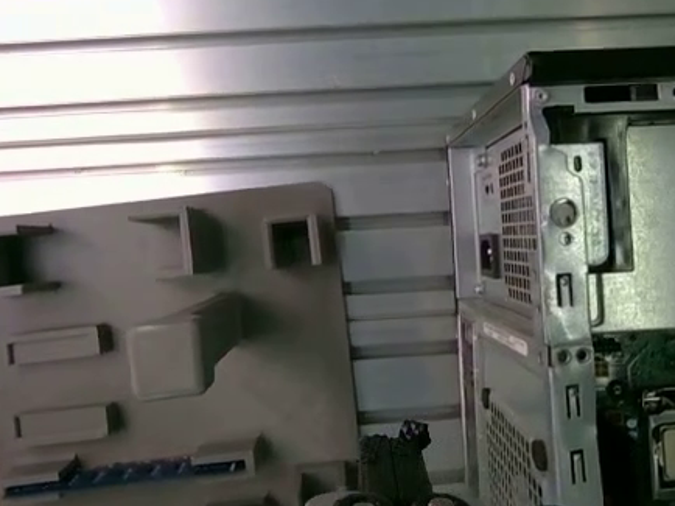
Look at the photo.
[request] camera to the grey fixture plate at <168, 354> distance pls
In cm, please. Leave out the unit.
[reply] 23.6
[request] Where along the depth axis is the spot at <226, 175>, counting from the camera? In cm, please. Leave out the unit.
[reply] 38.1
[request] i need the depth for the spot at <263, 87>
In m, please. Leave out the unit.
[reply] 0.379
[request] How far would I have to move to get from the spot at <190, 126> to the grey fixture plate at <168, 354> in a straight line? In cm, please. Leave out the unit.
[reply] 18.7
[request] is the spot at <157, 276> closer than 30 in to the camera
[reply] yes
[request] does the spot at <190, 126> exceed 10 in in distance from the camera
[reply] yes
